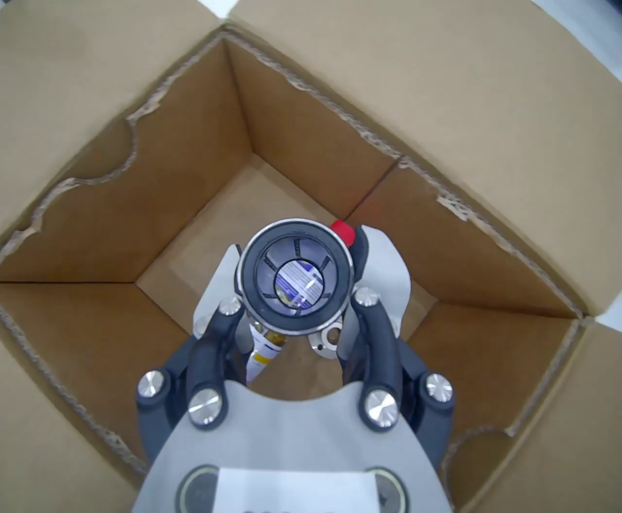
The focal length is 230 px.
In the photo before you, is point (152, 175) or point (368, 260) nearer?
point (368, 260)

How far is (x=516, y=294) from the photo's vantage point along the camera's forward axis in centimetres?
14.4

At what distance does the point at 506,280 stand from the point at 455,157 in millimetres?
87

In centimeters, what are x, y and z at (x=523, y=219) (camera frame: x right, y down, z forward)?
(12.4, -1.7, 12.1)

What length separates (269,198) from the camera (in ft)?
0.933

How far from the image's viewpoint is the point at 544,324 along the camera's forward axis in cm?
14.8

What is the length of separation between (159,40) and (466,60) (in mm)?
186

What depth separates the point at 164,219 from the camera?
0.241m

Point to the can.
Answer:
(296, 278)

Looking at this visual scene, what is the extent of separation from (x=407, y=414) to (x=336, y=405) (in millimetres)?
27

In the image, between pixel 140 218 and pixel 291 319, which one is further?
pixel 140 218

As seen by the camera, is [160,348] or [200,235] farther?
[200,235]

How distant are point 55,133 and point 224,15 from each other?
12.6 cm

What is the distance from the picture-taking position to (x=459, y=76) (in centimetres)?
12.2

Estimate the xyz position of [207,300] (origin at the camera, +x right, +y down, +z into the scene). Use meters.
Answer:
(-0.040, 0.021, 0.097)

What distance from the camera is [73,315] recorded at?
158mm

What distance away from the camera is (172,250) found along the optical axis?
10.88 inches

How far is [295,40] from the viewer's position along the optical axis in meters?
0.133
